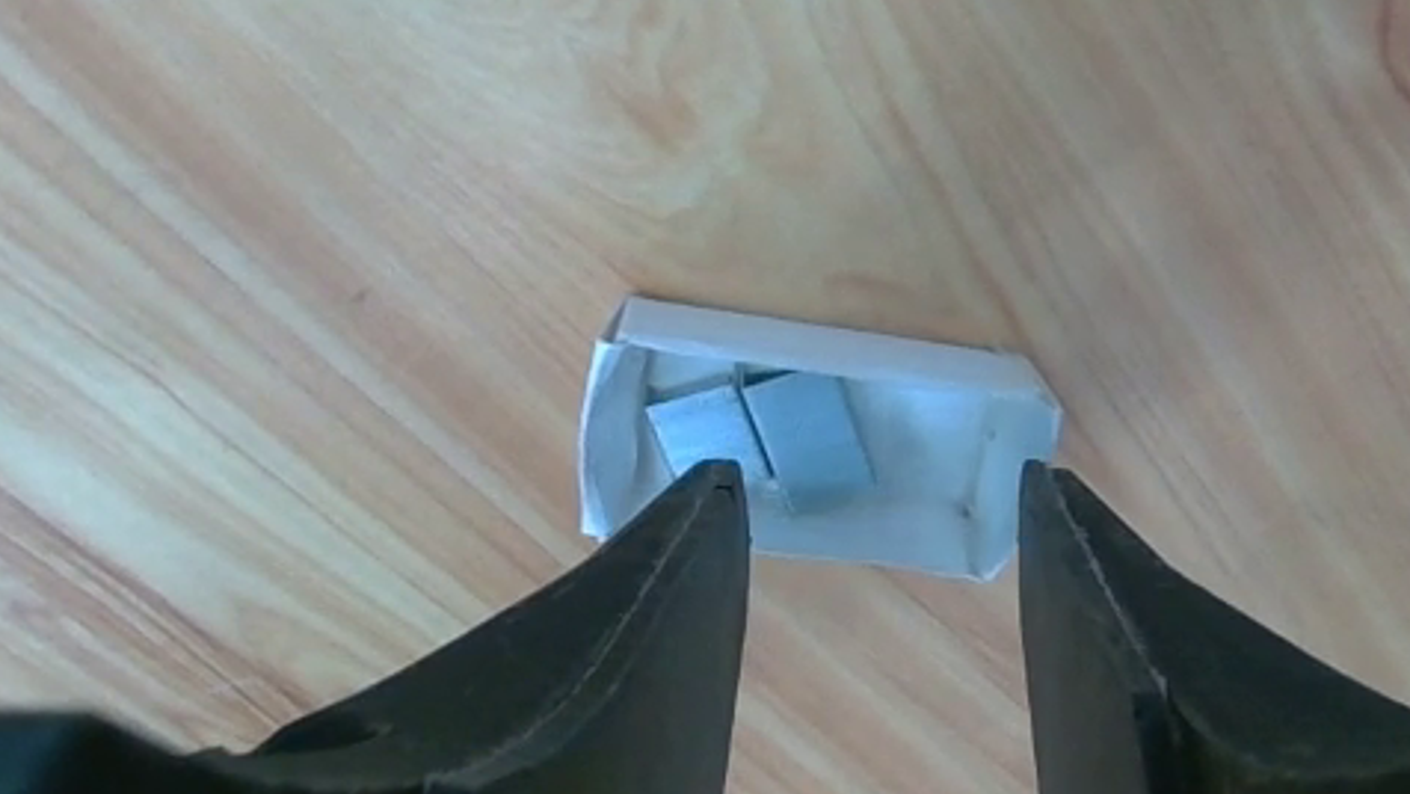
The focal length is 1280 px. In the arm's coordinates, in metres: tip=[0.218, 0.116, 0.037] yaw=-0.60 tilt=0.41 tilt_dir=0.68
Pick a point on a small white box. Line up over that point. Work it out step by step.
Small white box: pixel (955, 404)
Where the gripper would land: (822, 411)
Gap right in the picture ~ 0.018 m
Gap up in the picture ~ -0.002 m
Picture right, in the arm's axes = (cos(yaw), sin(yaw)) = (cos(-0.60), sin(-0.60)) = (0.825, -0.565)
Picture up, in the arm's axes = (-sin(yaw), cos(yaw)) = (0.565, 0.825)
Move = gap right * picture right + gap up * picture up = 0.018 * (0.825, -0.565) + (-0.002) * (0.565, 0.825) = (0.014, -0.012) m
Goal = tip + move = (0.218, 0.116) + (0.014, -0.012) = (0.232, 0.104) m
Distance to move = sqrt(0.014**2 + (-0.012)**2) = 0.018 m
Lined up to begin with (within 0.02 m)? 0.018 < 0.02, so yes
